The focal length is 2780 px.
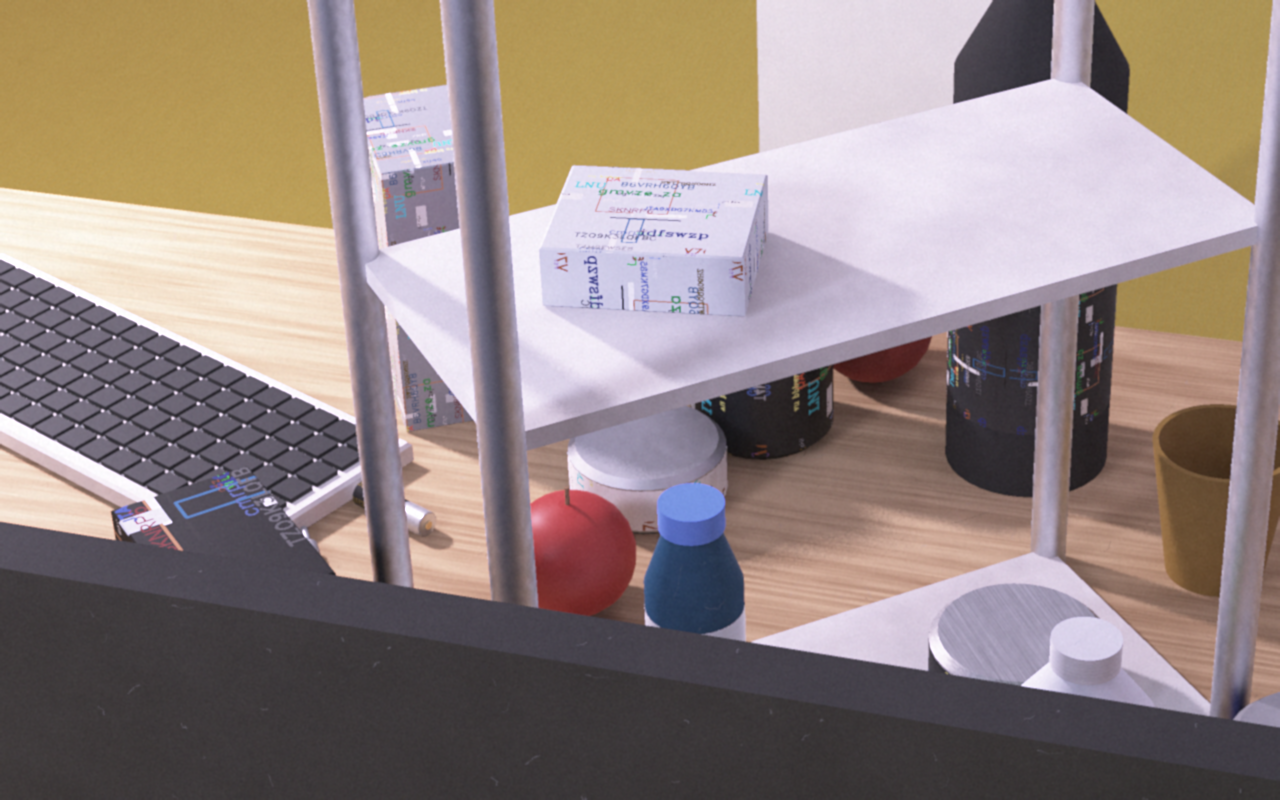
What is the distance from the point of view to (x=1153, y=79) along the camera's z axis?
4.014 metres

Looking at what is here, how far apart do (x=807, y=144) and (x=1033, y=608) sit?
0.850 ft

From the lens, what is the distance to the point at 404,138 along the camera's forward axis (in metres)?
1.510

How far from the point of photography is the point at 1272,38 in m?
1.117

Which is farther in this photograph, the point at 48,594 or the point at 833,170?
the point at 833,170

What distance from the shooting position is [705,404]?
1519 mm

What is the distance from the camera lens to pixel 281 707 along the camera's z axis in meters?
0.749

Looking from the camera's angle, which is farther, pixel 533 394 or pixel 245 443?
pixel 245 443

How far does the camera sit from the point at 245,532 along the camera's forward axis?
1.204 m

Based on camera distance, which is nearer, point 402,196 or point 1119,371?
point 402,196

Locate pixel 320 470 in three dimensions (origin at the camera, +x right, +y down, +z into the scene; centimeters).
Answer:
(-17.3, 3.8, 150.5)

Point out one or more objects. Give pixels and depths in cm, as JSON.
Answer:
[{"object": "keyboard", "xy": [156, 406], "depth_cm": 157.2}, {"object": "box", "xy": [655, 241], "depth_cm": 111.3}]

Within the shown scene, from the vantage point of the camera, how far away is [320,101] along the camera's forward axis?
1.127m

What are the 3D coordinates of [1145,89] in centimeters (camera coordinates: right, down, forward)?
(72.6, -44.6, 398.8)

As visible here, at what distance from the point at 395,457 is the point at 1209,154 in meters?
2.765

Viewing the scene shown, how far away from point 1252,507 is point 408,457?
50.0cm

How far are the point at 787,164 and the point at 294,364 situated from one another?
495mm

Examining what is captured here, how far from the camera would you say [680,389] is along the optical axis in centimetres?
107.2
